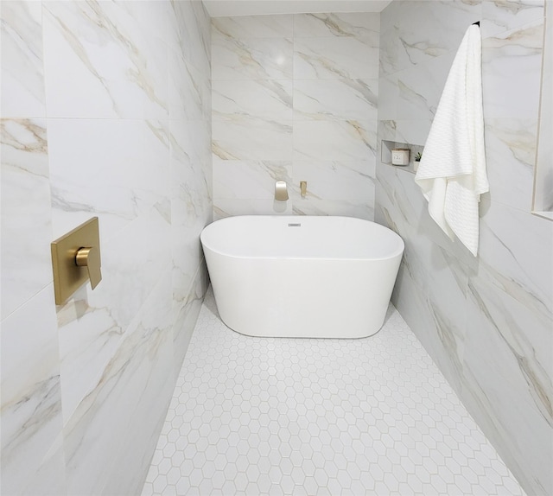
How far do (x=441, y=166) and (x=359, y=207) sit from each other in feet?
6.04

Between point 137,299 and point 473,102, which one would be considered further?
point 473,102

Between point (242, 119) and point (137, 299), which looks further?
point (242, 119)

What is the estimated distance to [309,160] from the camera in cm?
386

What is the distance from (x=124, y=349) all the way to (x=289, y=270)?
4.61ft

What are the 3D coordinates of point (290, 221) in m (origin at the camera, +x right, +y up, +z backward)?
(0.12, 0.23, -3.79)

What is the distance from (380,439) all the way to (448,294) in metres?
0.86

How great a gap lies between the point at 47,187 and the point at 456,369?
6.95 ft

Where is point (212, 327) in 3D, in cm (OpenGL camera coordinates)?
(-44, -55, -305)

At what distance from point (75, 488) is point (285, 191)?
2.93 meters

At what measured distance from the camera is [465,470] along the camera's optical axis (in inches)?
71.3

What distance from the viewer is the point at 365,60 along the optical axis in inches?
145

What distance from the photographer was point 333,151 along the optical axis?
3.84 m

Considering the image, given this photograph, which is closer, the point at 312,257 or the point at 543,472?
the point at 543,472

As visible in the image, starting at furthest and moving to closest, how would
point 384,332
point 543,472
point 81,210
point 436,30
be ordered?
1. point 384,332
2. point 436,30
3. point 543,472
4. point 81,210

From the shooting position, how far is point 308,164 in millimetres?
3873

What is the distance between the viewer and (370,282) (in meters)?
2.75

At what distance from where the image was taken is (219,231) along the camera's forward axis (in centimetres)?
355

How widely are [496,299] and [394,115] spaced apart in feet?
6.22

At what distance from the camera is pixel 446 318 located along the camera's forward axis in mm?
2412

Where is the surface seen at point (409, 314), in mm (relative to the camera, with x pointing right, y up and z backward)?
(930, -464, -3076)

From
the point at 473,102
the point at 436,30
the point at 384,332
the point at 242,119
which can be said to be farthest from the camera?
the point at 242,119

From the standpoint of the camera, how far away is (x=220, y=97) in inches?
149
